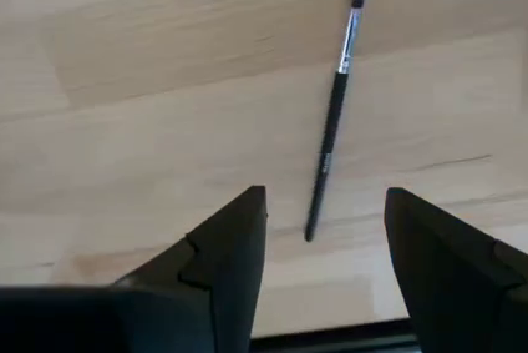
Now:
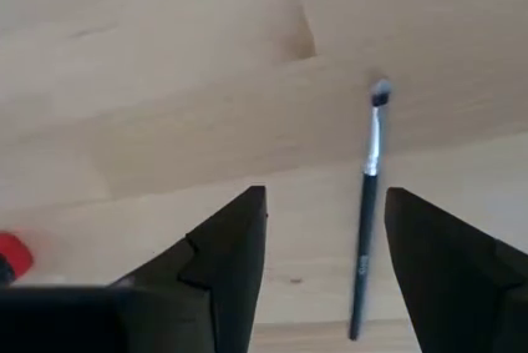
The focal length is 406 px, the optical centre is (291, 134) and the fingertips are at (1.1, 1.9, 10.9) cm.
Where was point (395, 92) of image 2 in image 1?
out of view
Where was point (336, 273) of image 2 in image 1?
[297, 176]
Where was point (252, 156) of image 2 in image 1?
[229, 59]
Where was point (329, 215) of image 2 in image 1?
[298, 117]
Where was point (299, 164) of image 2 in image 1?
[275, 66]
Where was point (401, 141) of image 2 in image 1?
[368, 43]
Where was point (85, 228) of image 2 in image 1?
[27, 148]
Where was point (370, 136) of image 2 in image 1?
[344, 37]
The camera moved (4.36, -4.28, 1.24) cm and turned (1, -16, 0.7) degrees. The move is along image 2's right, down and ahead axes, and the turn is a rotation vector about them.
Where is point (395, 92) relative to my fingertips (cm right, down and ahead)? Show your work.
Match in image 1: out of view, so can't triangulate
Estimated depth ≈ 15.6 cm
Right of the camera = (x − centre x) × depth ÷ focal length = (395 − 291) × 15.6 ÷ 406 = 4.0 cm
Down from the camera = (y − centre y) × depth ÷ focal length = (92 − 134) × 15.6 ÷ 406 = -1.6 cm
From the fingertips = (right, down, depth) − fingertips = (4.0, -1.6, 15.6) − (1.1, 1.9, 10.9) = (2.9, -3.5, 4.7) cm
Would closing now pinch that exact spot? no
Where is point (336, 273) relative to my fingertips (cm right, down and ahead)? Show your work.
Match in image 1: (297, 176)
Lens distortion: small
Without the rotation = (297, 176) rotated by (-1, 16, -0.7) degrees = (415, 184)
Disparity in y = 184 − 273 = -89 px
Pixels from centre = 184 − 134 = 50 px
Depth = (focal length × move down − pixels from centre × move ahead) ÷ disparity = (406 × (-4.28) − 50 × 1.24) ÷ (-89) = (-1737.68 − 62) ÷ (-89) = -1799.68 ÷ (-89) = 20.2 cm
Right of the camera = (x − centre x) × depth ÷ focal length = (336 − 291) × 20.2 ÷ 406 = 2.2 cm
Down from the camera = (y − centre y) × depth ÷ focal length = (273 − 134) × 20.2 ÷ 406 = 6.9 cm
From the fingertips = (right, down, depth) − fingertips = (2.2, 6.9, 20.2) − (1.1, 1.9, 10.9) = (1.1, 5.0, 9.3) cm
Would closing now pinch that exact spot? no
